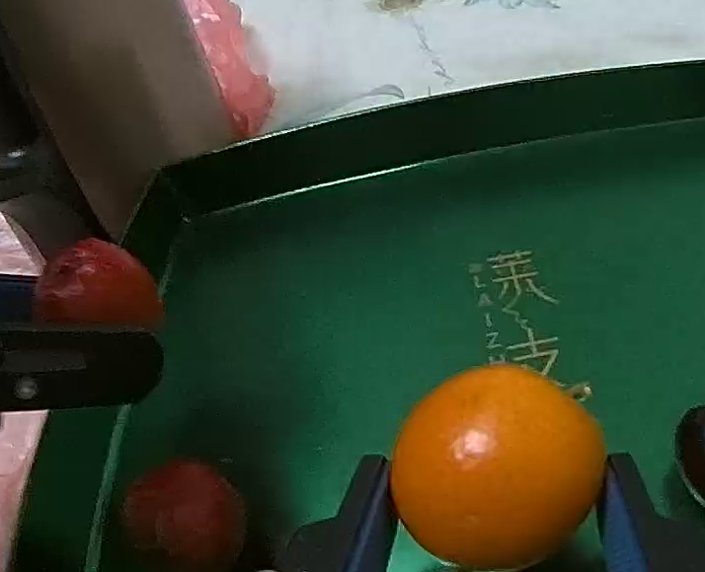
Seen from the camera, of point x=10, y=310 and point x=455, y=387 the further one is point x=10, y=310.
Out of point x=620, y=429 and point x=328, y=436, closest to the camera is point x=620, y=429.
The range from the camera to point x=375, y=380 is 0.186 m.
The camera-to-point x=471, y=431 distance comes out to 0.099 m.
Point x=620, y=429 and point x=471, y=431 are 0.072 m apart.
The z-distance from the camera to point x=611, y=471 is 0.099 m.
